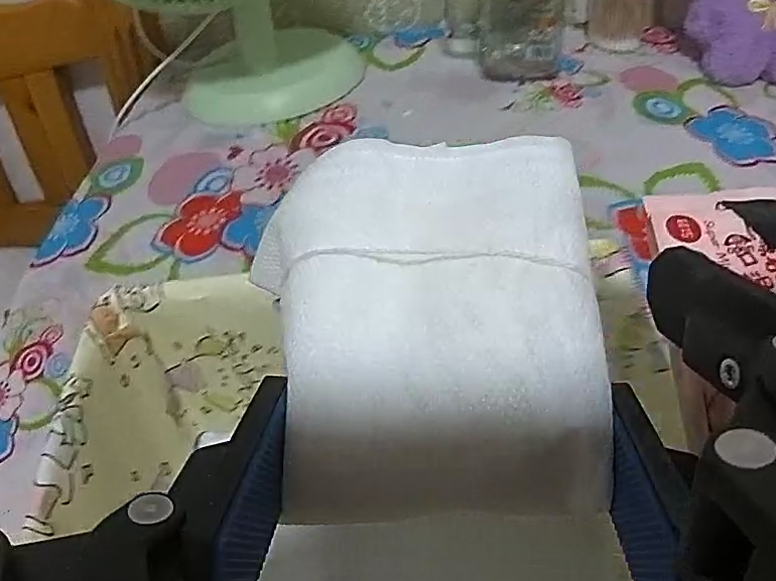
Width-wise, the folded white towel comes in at 6.0 centimeters.
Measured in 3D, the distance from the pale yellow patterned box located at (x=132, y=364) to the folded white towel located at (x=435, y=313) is 15.4 centimeters.
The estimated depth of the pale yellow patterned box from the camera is 20.9 centimeters.
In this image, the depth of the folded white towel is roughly 11.4 centimeters.
